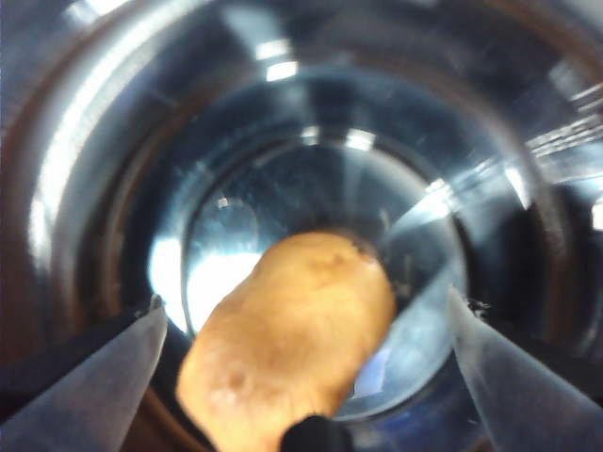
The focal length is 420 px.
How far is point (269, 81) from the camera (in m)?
0.180
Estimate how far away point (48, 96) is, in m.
0.147
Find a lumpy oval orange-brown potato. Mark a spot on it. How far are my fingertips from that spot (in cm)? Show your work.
Where the fingertips would meet: pixel (308, 306), depth ~ 13.4 cm
Lumpy oval orange-brown potato: pixel (277, 355), depth ~ 12.8 cm
Forward = object depth - fingertip depth = 12.8 - 13.4 = -0.6 cm
Right of the fingertips ~ -0.9 cm
Down from the fingertips ~ 1.3 cm
Straight-line distance = sqrt(forward**2 + right**2 + down**2) = sqrt((-0.6)**2 + (-0.9)**2 + 1.3**2) = 1.7 cm
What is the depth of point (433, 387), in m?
0.194
